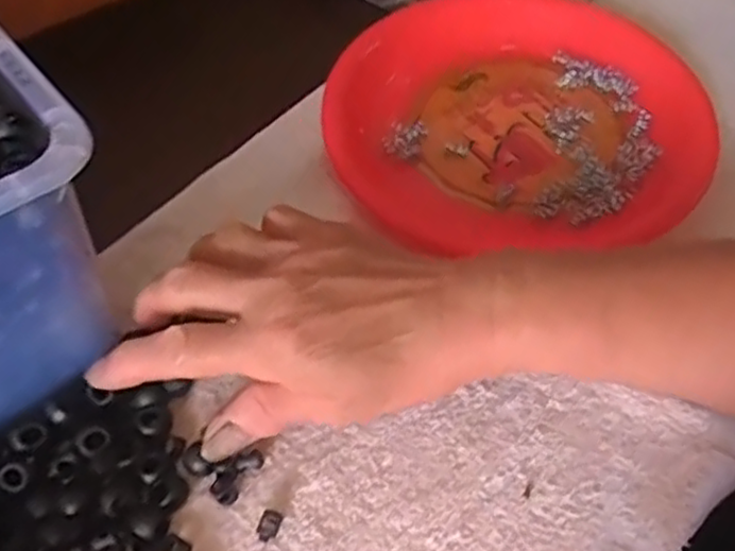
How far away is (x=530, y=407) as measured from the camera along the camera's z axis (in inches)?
13.37

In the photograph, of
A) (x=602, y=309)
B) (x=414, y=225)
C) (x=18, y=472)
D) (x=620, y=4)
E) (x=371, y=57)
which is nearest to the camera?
(x=602, y=309)

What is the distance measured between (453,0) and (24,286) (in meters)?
0.31

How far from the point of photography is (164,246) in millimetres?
413

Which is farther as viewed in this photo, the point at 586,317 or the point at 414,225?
the point at 414,225

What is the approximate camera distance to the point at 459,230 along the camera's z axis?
39.2 centimetres

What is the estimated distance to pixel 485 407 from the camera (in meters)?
0.34

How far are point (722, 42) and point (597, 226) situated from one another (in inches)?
8.72

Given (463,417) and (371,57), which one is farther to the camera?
(371,57)

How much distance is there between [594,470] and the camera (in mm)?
318

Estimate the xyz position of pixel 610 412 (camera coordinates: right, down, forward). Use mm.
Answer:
(116, 65, 335)

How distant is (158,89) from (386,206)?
368mm

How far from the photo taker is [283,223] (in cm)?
35.2

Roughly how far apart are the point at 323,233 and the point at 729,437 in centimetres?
21.1

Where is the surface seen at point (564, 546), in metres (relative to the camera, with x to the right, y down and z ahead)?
(0.084, 0.115, 0.300)

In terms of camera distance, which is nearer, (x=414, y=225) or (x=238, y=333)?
(x=238, y=333)

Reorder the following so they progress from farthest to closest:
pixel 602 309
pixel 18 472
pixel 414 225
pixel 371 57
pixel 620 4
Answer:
pixel 620 4 → pixel 371 57 → pixel 414 225 → pixel 18 472 → pixel 602 309

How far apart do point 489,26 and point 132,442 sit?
0.33m

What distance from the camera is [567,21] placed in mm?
484

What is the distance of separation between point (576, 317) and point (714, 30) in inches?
13.49

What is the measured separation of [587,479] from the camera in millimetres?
316

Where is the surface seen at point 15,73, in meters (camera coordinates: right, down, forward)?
(-0.120, -0.070, 0.278)

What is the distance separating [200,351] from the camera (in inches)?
12.00
